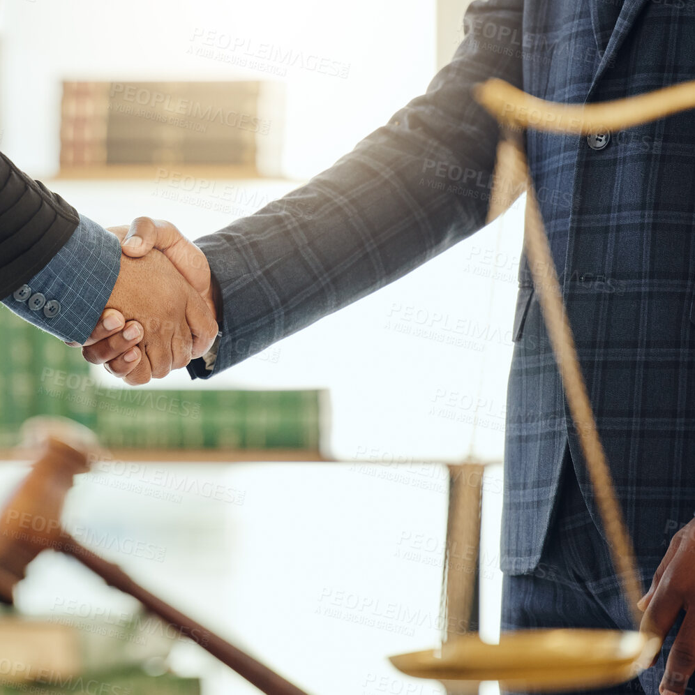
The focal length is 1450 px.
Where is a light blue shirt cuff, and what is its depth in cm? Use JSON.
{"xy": [72, 284], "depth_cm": 101.7}
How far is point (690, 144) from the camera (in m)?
0.902
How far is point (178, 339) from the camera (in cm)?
108.7
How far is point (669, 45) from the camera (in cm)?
91.6
